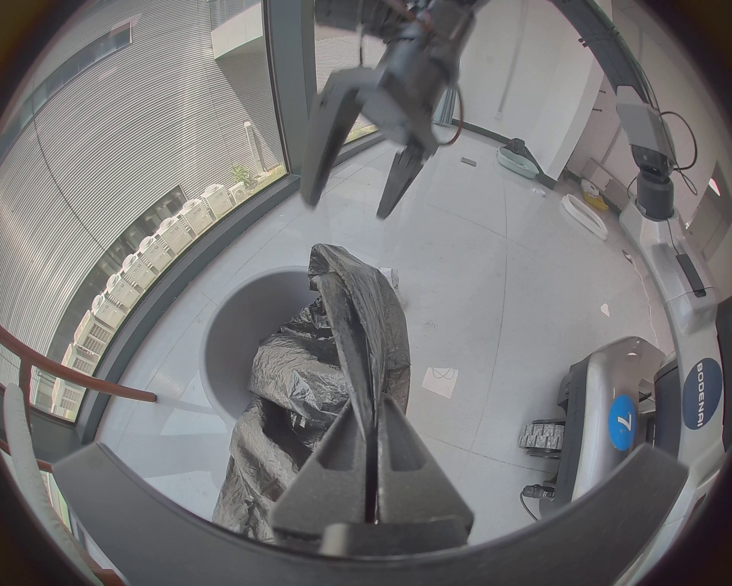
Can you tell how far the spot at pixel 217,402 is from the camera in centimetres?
17.5 cm
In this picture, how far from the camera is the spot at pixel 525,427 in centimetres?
32.8 cm
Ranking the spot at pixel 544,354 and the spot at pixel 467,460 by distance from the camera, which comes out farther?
the spot at pixel 544,354
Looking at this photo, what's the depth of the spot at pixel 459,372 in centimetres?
43.1 cm
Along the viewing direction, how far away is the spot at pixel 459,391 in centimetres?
40.6 cm
